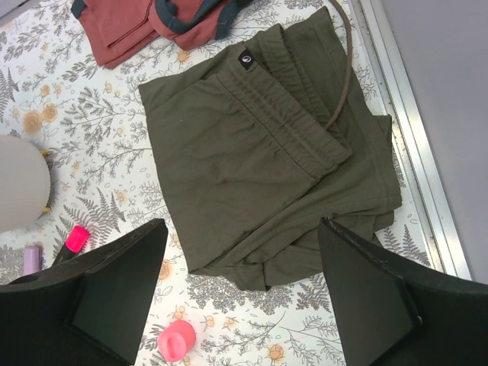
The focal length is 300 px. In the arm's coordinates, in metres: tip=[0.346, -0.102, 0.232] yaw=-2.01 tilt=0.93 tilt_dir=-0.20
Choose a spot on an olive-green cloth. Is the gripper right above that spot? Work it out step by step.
Olive-green cloth: at (252, 167)
Going straight down, the gripper lands at: (296, 206)
Gap right in the image ≈ -0.048 m
Gap up in the image ≈ 0.044 m
Image right, in the arm's axes = (cos(yaw), sin(yaw)) = (cos(-2.01), sin(-2.01)) = (-0.425, -0.905)
Image up, in the arm's axes = (-sin(yaw), cos(yaw)) = (0.905, -0.425)
Move = gap right * image right + gap up * image up = -0.048 * (-0.425, -0.905) + 0.044 * (0.905, -0.425) = (0.060, 0.025) m
New position = tip + move = (0.346, -0.102) + (0.060, 0.025) = (0.406, -0.077) m
Distance to move = sqrt(0.060^2 + 0.025^2) = 0.065 m
Lined up (within 0.02 m)? 0.065 >= 0.02, so no
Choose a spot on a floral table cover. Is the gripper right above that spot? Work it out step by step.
Floral table cover: at (78, 110)
Going straight down, the gripper lands at: (296, 206)
Gap right in the image ≈ -0.334 m
Gap up in the image ≈ 0.141 m
Image right, in the arm's axes = (cos(yaw), sin(yaw)) = (cos(-2.01), sin(-2.01)) = (-0.425, -0.905)
Image up, in the arm's axes = (-sin(yaw), cos(yaw)) = (0.905, -0.425)
Move = gap right * image right + gap up * image up = -0.334 * (-0.425, -0.905) + 0.141 * (0.905, -0.425) = (0.270, 0.242) m
New position = tip + move = (0.346, -0.102) + (0.270, 0.242) = (0.616, 0.140) m
Distance to move = sqrt(0.270^2 + 0.242^2) = 0.363 m
Lined up (within 0.02 m)? 0.363 >= 0.02, so no
